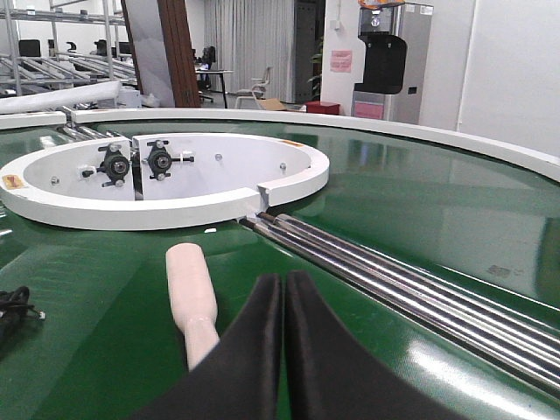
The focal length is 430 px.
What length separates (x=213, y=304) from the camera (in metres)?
0.360

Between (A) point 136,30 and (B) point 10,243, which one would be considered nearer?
(B) point 10,243

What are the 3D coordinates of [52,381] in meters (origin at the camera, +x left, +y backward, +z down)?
(0.184, -0.350, 0.151)

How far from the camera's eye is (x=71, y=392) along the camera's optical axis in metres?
0.341

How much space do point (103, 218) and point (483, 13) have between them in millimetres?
3310

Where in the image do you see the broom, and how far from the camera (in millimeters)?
[193, 293], 372 millimeters

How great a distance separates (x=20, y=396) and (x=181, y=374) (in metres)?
0.121

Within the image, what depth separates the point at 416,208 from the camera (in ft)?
2.529

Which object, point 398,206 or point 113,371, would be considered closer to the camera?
point 113,371

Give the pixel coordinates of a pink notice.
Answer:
(341, 59)

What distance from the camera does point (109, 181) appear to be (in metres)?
1.052

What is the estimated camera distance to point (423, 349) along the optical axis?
0.403 m

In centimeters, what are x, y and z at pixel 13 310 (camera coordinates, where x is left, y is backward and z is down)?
(24.7, -40.2, 10.7)

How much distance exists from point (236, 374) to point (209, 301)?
0.991ft

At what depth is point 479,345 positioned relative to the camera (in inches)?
16.19

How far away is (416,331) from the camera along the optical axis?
0.429 metres

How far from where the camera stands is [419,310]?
0.463 meters

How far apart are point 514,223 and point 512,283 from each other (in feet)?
0.712

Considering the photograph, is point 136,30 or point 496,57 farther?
point 496,57
